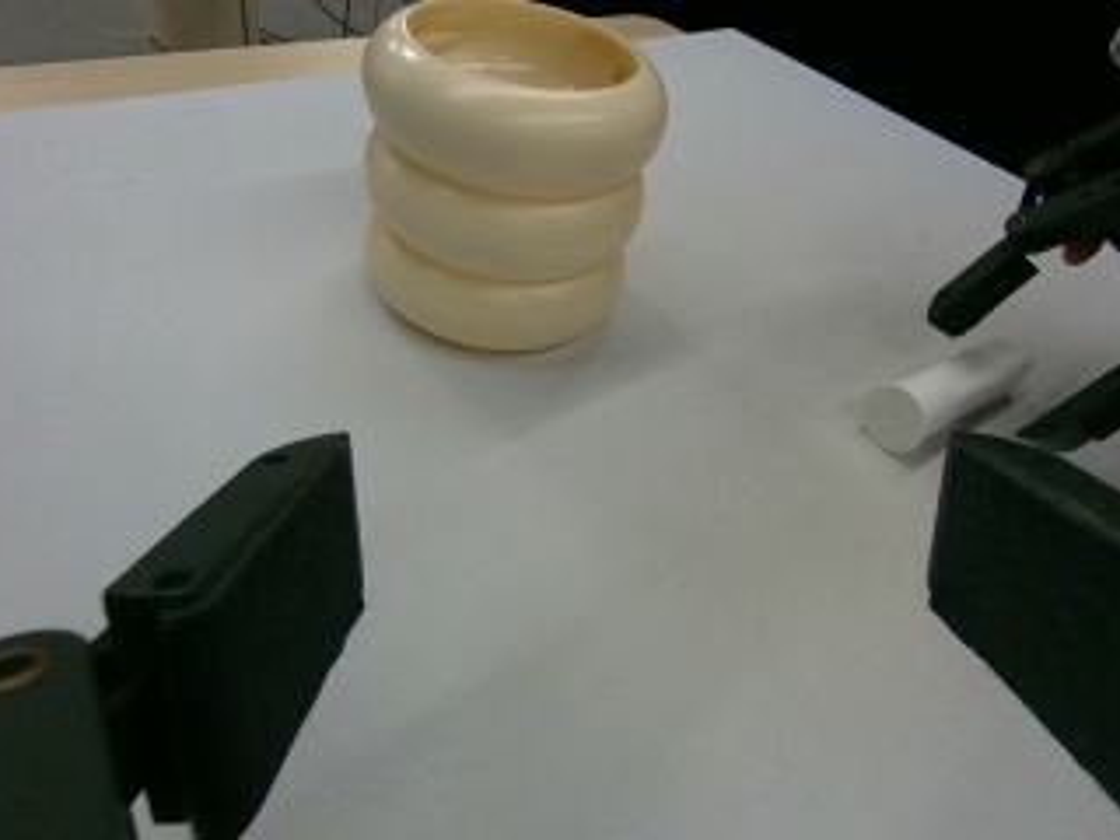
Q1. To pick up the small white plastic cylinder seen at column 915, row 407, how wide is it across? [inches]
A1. 0.9 inches.

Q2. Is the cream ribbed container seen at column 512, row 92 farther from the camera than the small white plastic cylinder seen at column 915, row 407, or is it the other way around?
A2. The small white plastic cylinder.

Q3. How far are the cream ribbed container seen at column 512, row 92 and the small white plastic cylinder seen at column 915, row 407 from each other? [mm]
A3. 183 millimeters.

